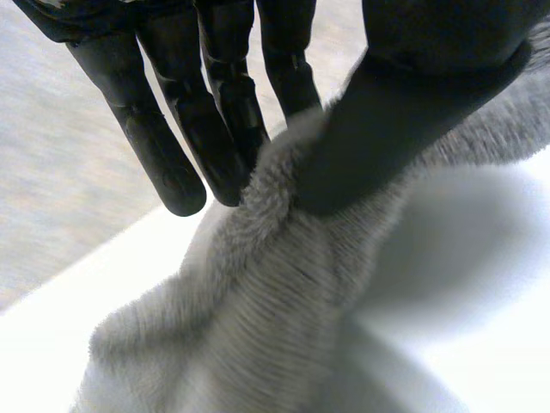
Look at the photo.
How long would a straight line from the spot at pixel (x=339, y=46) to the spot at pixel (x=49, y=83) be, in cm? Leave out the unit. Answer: 62.9
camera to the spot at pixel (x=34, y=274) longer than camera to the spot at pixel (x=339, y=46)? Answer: No
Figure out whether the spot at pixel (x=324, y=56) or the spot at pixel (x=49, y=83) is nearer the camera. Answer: spot at pixel (x=49, y=83)
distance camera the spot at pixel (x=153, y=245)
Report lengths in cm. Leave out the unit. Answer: 56.5
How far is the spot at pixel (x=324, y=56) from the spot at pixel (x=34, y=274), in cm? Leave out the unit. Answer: 77.1
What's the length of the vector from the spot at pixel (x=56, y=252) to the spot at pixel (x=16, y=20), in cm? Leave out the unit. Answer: 39.9
